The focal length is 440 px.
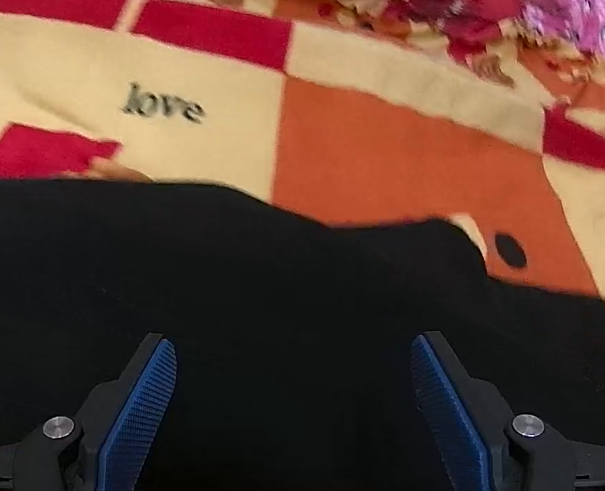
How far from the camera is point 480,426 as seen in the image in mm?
75

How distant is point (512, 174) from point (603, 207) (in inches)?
5.37

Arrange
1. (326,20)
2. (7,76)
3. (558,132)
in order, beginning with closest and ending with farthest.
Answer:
(7,76) < (558,132) < (326,20)

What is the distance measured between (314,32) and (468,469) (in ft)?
1.171

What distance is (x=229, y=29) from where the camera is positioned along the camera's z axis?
33.3 centimetres

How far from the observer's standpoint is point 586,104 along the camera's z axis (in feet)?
2.253

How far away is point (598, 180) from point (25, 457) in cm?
52.2

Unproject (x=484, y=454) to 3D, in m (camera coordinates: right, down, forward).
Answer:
(0.033, 0.038, 0.070)

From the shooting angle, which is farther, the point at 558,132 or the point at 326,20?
the point at 326,20

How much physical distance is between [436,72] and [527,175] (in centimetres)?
12.7

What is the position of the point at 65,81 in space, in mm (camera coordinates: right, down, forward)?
(-178, -122, 286)

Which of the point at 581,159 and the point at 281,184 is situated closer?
the point at 281,184

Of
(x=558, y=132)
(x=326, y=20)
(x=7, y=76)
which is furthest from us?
(x=326, y=20)

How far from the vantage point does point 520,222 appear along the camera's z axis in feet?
1.083

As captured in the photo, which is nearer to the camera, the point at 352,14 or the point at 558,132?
the point at 558,132

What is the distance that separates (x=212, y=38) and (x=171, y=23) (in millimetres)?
38

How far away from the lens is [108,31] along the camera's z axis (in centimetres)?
30.7

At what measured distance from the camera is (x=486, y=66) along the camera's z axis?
788 mm

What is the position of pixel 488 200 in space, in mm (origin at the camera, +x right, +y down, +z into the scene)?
(148, -35, 334)

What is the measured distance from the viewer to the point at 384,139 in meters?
0.343

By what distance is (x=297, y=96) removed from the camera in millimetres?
338

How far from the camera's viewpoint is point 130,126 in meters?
0.288

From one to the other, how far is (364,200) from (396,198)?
0.026m
